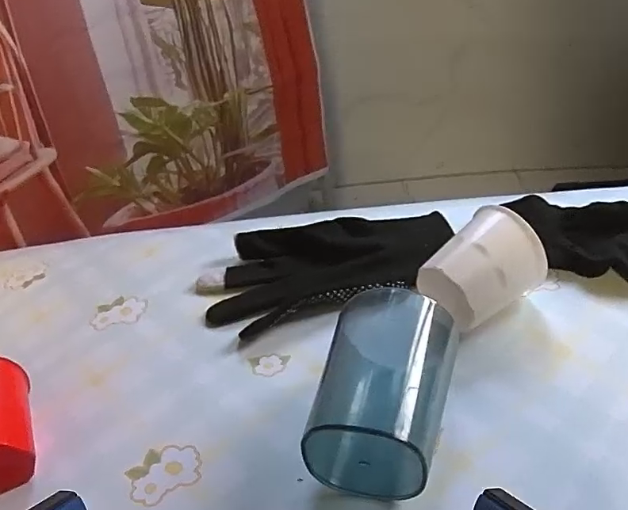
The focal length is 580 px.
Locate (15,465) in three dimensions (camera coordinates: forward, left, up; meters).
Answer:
(0.302, 0.177, -0.119)

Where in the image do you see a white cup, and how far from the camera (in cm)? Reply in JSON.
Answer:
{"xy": [487, 275], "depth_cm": 35.1}

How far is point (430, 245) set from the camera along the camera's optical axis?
43.9 cm

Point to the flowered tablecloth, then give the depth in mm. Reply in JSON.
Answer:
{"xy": [586, 405], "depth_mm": 313}

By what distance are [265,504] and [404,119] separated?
4.024ft

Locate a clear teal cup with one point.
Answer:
(380, 397)

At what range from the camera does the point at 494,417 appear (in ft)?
1.039

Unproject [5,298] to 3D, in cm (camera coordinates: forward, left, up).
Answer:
(48.3, 27.7, -3.2)

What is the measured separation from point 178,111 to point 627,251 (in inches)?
30.57

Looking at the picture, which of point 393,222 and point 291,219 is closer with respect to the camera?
point 393,222

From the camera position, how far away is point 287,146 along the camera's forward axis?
1126mm

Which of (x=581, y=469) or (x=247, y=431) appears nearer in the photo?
(x=581, y=469)

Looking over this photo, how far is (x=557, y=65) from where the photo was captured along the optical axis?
1325 millimetres

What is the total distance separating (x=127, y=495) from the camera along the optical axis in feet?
0.993

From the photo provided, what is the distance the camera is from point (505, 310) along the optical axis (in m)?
0.387

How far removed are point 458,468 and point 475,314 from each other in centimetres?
9.8

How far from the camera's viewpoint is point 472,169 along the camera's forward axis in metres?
1.483

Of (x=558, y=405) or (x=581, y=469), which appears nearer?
(x=581, y=469)

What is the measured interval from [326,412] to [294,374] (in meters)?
0.100

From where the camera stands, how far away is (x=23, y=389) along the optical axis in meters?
0.337
